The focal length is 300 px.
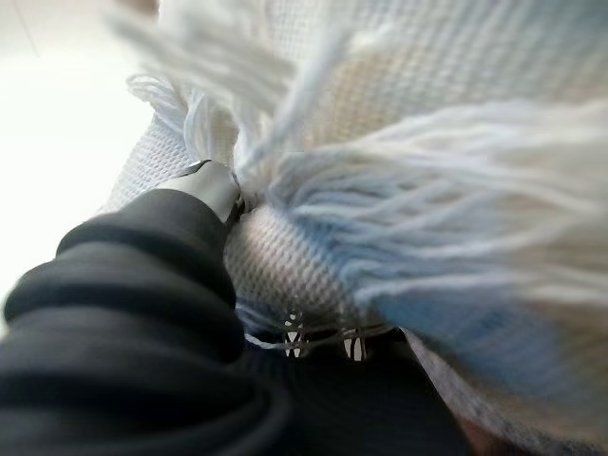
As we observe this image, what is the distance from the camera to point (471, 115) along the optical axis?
0.061 meters

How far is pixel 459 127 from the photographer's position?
6.2cm

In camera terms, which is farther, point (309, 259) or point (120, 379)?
point (309, 259)

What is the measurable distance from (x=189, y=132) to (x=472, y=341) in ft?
0.333

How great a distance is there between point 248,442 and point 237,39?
0.097 metres

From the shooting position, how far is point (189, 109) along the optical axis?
0.347 ft

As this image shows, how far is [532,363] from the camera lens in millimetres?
60

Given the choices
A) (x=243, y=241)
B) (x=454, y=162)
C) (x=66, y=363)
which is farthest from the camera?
(x=243, y=241)

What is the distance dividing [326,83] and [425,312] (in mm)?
60

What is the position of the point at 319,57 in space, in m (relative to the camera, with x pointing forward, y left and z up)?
(0.076, -0.009, 0.039)

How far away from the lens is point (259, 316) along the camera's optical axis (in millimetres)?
92

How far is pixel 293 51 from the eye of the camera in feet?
0.263

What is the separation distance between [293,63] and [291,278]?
0.193ft

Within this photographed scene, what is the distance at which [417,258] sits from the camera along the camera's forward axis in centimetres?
6.5

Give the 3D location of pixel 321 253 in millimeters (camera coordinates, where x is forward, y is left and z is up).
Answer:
(77, -10, -11)

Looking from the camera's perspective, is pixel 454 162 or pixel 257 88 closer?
pixel 454 162

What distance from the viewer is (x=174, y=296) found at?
0.155 ft

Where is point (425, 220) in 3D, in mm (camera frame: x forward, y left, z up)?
(63, -30, -2)

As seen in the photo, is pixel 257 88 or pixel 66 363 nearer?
pixel 66 363

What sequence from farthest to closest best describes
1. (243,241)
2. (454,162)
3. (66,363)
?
(243,241) → (454,162) → (66,363)

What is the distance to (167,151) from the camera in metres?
0.115

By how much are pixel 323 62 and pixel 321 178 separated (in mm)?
29

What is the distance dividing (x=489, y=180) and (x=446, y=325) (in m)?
0.033
